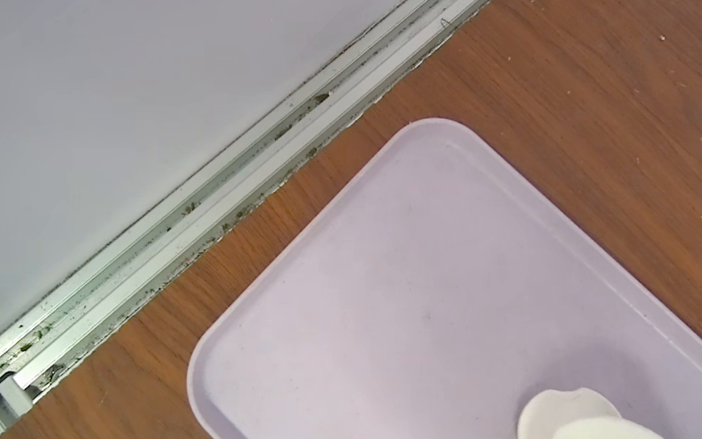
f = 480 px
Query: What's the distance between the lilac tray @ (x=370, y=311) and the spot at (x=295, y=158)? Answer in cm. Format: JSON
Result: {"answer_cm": 11.4}
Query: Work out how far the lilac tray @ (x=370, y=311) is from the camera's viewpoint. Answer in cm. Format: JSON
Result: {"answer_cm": 28.4}
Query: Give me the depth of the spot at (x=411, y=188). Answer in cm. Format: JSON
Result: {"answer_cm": 31.1}
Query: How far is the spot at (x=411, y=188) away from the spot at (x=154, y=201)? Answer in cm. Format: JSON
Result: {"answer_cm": 17.0}
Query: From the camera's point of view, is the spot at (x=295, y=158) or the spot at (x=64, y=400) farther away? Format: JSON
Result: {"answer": "spot at (x=295, y=158)"}
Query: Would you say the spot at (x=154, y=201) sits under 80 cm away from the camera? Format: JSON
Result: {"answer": true}
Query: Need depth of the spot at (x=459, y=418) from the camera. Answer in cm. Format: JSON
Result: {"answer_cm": 26.4}
